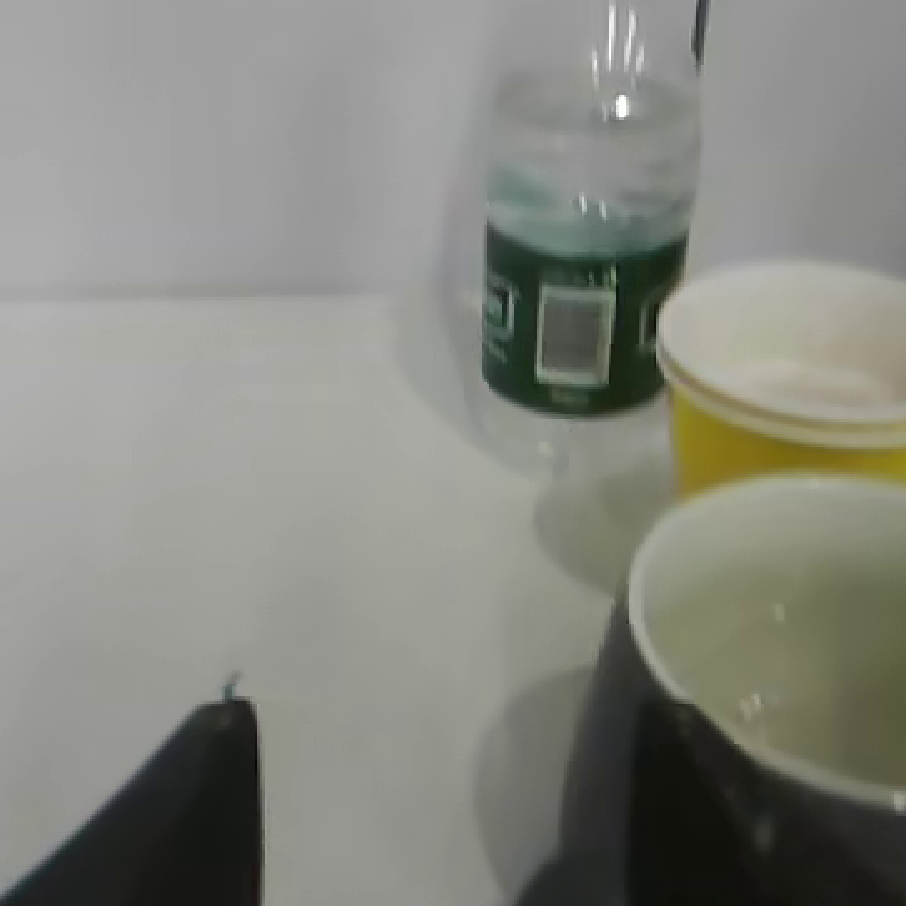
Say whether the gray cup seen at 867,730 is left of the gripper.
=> no
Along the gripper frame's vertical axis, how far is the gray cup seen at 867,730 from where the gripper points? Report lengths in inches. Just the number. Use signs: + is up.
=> -1.8
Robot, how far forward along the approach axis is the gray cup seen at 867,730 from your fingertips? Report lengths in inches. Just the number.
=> 3.4
